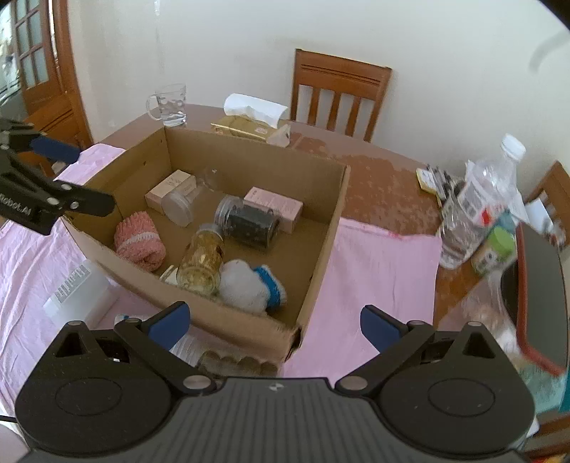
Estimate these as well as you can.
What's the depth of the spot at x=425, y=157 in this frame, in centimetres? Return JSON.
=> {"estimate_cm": 100.2}
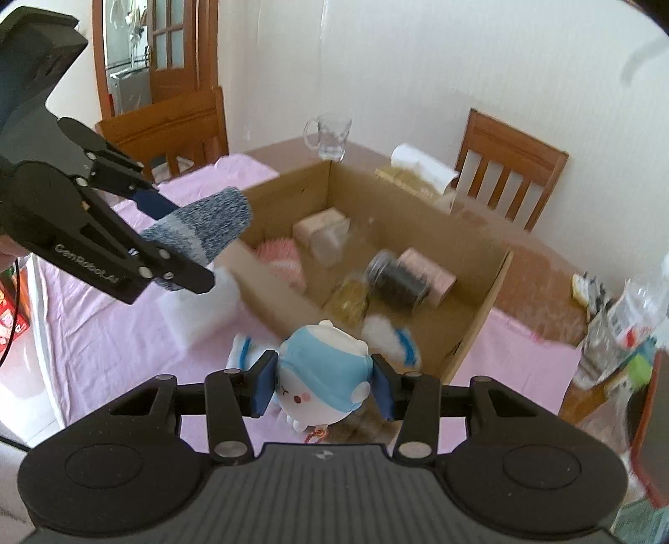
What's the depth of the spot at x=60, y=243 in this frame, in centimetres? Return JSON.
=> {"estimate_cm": 9.2}
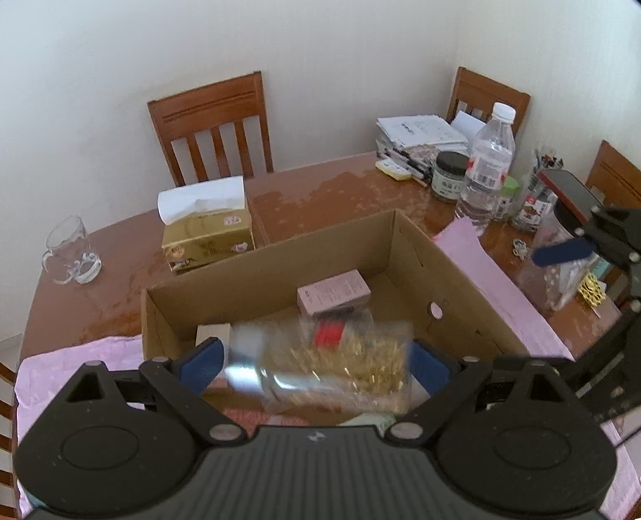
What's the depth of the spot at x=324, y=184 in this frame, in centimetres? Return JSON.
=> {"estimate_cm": 58.1}
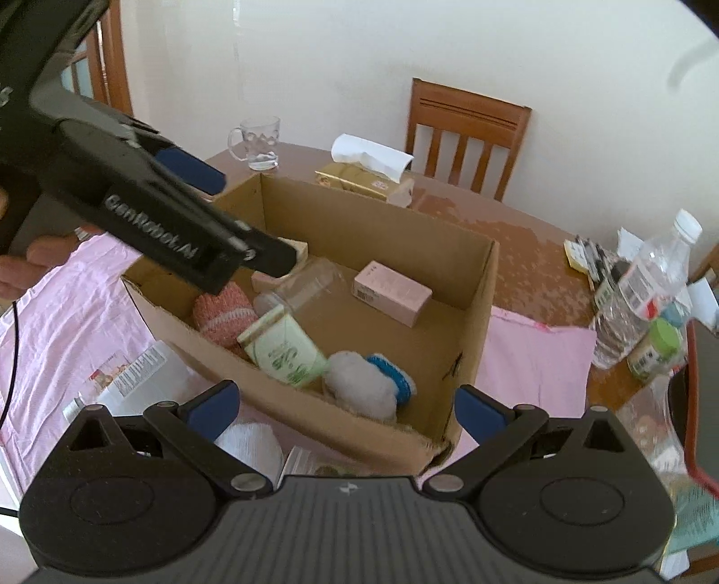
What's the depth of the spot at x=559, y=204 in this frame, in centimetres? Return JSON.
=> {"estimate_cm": 94.4}
